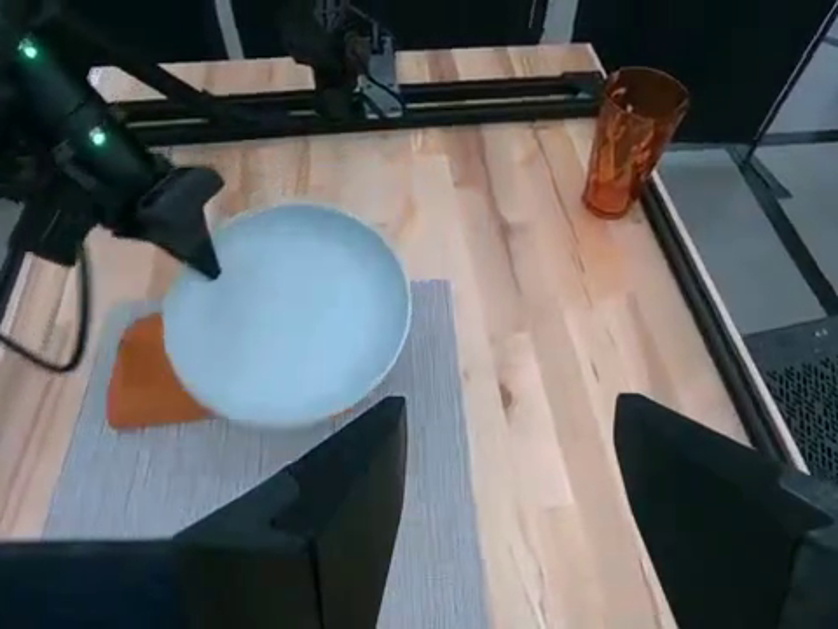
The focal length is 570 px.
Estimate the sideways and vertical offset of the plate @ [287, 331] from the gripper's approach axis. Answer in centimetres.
15 centimetres to the left / 12 centimetres down
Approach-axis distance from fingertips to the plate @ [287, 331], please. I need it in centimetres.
34 centimetres
